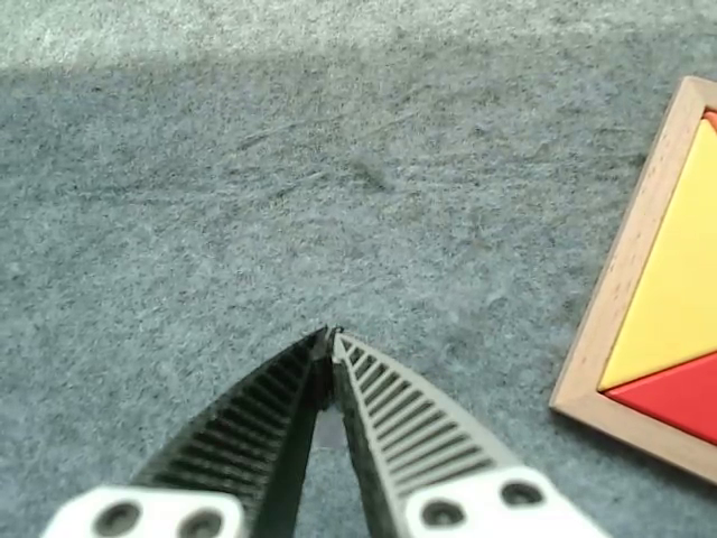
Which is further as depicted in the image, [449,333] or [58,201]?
[58,201]

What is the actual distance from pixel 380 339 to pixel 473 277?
37 millimetres

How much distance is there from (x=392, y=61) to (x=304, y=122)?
0.138ft

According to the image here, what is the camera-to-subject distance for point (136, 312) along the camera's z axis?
18.5cm

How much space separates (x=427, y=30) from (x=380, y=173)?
2.46 inches

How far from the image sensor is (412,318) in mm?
169

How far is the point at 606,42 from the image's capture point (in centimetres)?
18.6

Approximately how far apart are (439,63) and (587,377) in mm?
124

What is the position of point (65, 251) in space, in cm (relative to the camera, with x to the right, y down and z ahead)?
(-11.3, -0.7, 19.7)

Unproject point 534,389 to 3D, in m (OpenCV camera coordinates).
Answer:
(0.055, 0.037, 0.158)

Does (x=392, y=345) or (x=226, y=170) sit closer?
(x=392, y=345)

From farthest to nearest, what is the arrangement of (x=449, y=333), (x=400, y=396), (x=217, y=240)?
(x=217, y=240), (x=449, y=333), (x=400, y=396)

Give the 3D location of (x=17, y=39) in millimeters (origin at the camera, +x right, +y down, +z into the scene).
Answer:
(-158, -106, 233)

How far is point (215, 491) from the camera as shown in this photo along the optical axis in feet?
0.258

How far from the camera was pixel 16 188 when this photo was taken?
0.687 feet

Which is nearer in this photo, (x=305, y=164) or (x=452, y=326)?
(x=452, y=326)

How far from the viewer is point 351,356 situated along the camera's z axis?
4.72 inches

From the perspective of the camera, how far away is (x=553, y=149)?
0.584 feet

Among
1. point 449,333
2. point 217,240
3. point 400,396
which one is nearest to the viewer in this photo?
point 400,396

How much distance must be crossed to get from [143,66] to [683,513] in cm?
25.1

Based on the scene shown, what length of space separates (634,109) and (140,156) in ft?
0.610

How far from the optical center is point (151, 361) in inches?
7.02

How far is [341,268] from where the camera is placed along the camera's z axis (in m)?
0.177
